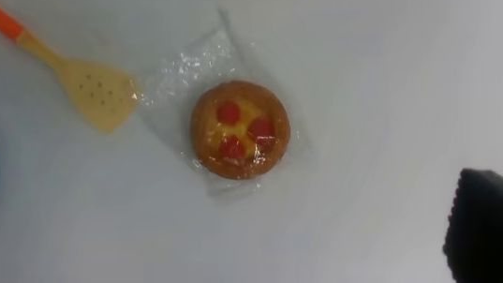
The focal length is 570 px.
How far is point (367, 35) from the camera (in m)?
0.452
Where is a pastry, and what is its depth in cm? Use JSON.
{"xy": [240, 128], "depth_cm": 41.1}
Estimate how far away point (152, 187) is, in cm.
43.7
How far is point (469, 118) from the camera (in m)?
0.435
